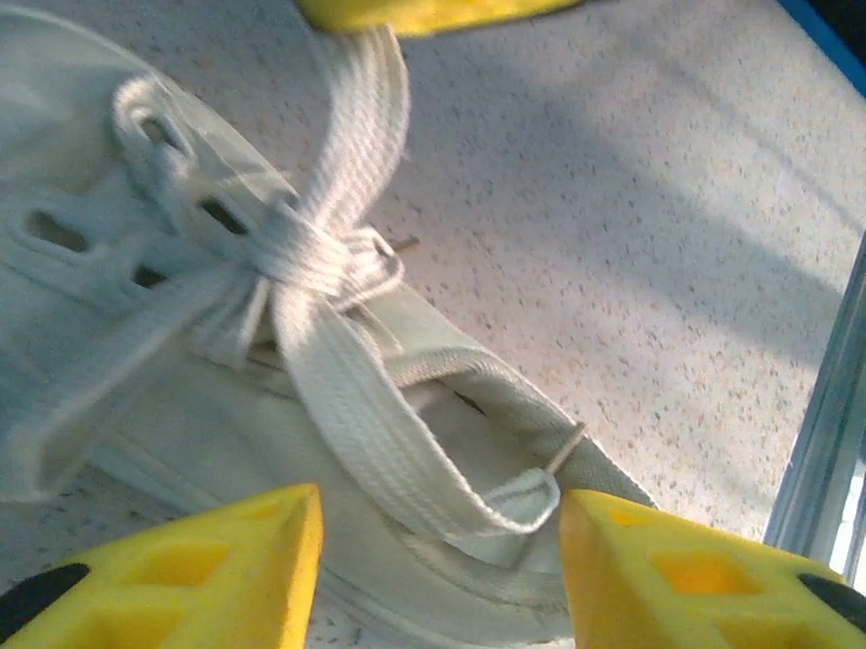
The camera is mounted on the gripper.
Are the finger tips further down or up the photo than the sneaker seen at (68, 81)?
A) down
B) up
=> A
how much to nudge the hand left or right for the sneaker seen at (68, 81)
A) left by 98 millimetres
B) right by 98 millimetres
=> A
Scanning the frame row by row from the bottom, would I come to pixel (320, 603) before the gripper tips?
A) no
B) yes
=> B
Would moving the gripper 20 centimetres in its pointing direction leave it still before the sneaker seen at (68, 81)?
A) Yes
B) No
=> B
